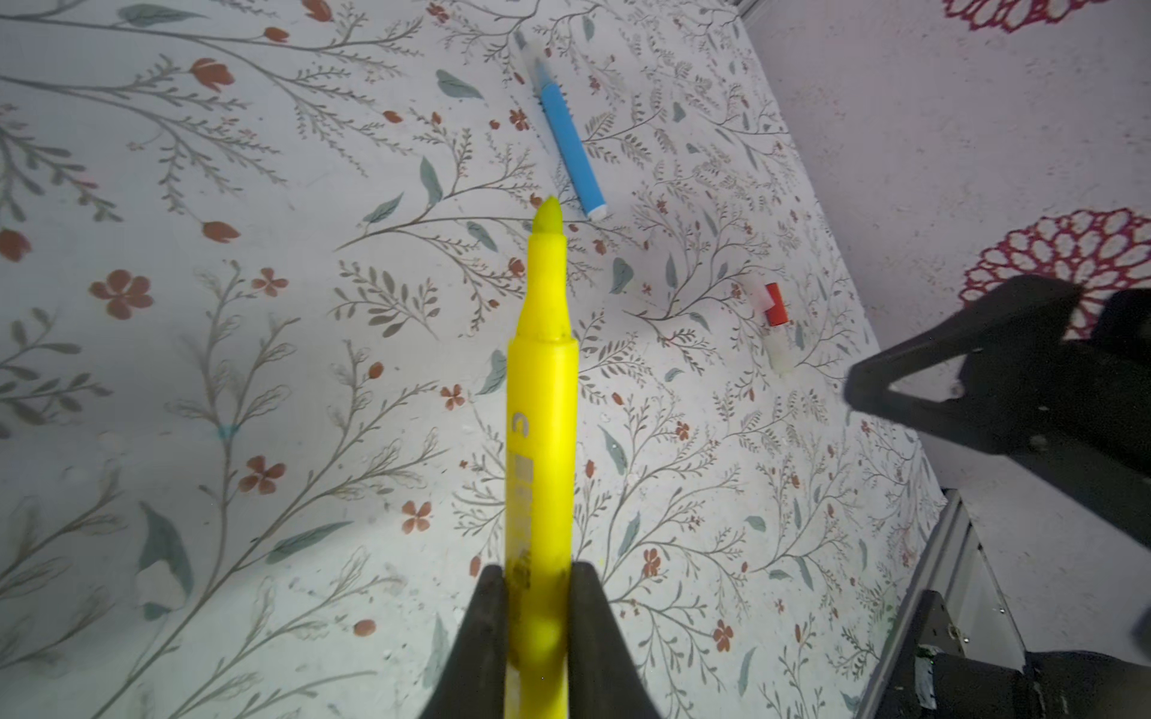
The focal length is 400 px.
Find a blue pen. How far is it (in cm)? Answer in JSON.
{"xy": [553, 100], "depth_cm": 29.4}
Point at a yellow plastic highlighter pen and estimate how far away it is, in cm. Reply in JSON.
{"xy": [545, 350], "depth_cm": 7.8}
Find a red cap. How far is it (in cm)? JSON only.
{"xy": [777, 313], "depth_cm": 38.9}
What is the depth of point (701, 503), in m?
0.282
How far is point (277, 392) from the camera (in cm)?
16.6
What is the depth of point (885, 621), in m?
0.372
